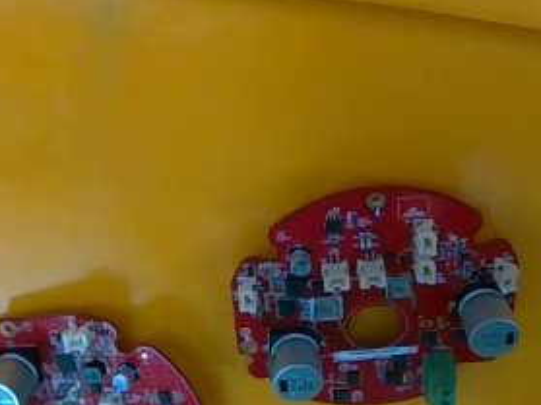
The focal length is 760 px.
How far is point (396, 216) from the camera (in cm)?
23.3
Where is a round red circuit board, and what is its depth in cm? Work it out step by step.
Pixel: (322, 272)
Opposite edges: (233, 296), (514, 296)
Size in the image = 514 − 233 = 281 px
Physical size ≈ 9.1 cm
Distance from the camera = focal length × physical size ÷ size in the image = 760 × 9.1 ÷ 281 = 24.6 cm
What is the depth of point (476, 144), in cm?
24.2
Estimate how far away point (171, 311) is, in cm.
25.7
